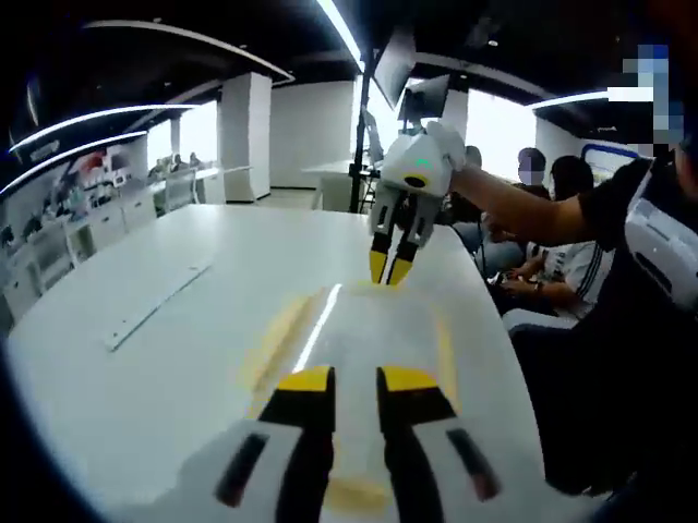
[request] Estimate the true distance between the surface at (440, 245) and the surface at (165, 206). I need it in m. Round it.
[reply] approximately 2.6 m
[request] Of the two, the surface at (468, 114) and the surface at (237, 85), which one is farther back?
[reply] the surface at (468, 114)
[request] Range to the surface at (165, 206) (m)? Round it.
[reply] approximately 1.8 m
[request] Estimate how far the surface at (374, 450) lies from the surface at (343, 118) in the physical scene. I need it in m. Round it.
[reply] approximately 5.1 m
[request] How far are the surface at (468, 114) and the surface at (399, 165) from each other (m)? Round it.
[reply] approximately 5.1 m
